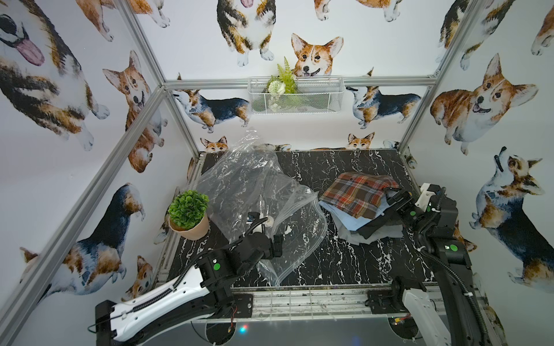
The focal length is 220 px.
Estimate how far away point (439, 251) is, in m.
0.501
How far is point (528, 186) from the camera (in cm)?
61.7
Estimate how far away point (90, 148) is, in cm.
59.4
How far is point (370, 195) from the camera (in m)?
0.844
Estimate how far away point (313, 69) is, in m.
0.924
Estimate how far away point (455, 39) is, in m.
0.829
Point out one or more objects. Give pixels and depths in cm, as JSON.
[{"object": "green plant in beige pot", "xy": [188, 218], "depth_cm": 82.5}, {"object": "aluminium frame post", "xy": [464, 20], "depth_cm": 78.5}, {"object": "artificial fern with white flower", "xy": [285, 83], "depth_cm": 83.2}]
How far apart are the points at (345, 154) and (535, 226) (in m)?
0.781
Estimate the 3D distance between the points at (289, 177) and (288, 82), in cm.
47.6
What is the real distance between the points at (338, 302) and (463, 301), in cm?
42.4
